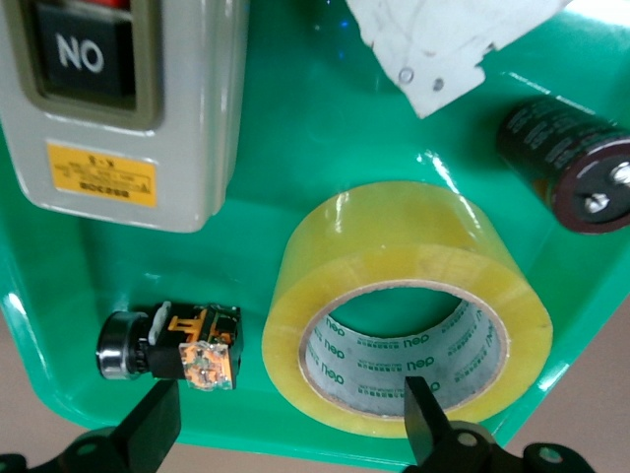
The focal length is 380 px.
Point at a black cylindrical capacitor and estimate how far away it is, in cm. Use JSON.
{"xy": [572, 168], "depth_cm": 10.4}
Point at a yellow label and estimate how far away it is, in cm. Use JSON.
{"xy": [103, 175], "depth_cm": 11.1}
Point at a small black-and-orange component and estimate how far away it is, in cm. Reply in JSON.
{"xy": [171, 347], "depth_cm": 18.4}
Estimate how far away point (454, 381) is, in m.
0.176
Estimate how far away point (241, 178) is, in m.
0.164
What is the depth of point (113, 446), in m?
0.105
